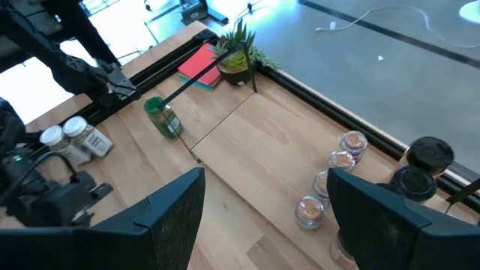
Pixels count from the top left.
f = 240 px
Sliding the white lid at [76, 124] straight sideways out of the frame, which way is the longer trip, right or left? Right.
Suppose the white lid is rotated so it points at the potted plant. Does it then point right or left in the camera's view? Right.
